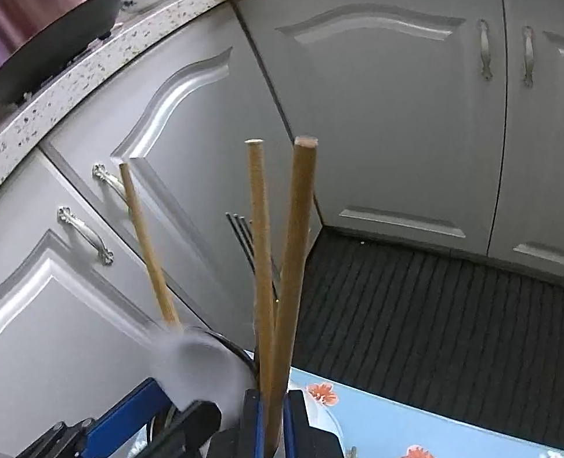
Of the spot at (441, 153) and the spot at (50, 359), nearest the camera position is the spot at (50, 359).
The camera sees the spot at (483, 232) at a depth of 74.9 centimetres.
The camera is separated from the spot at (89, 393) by 41.4 centimetres.
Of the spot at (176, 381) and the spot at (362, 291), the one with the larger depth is the spot at (362, 291).
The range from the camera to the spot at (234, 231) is 67.7 centimetres.
